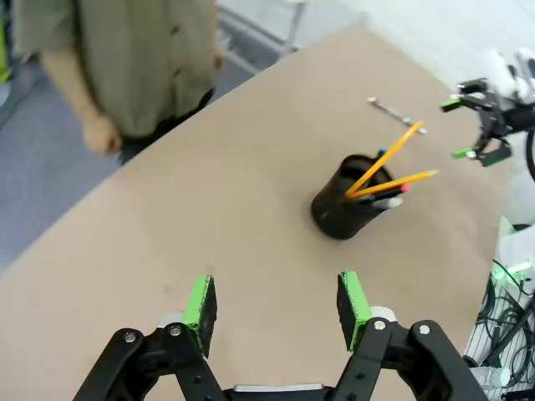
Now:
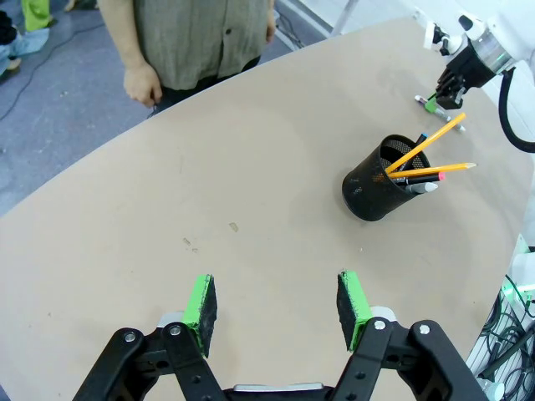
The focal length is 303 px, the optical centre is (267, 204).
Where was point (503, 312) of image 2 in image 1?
[498, 297]
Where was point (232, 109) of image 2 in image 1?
[190, 153]
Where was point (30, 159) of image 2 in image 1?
[9, 217]
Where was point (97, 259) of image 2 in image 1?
[84, 322]
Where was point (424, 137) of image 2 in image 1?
[383, 152]
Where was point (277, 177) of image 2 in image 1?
[243, 215]
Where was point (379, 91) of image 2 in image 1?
[335, 106]
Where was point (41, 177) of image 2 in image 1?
[22, 235]
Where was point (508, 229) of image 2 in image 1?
[487, 217]
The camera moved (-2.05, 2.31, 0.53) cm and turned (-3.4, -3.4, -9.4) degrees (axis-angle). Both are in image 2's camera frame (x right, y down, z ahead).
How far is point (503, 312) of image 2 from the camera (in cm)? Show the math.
Match in image 1: (498, 297)
Lens distortion: too large to triangulate
Depth by eye ≈ 58.5 cm
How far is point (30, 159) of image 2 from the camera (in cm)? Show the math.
Match in image 1: (9, 217)
Lens distortion: too large to triangulate
Depth by eye ≈ 118.2 cm
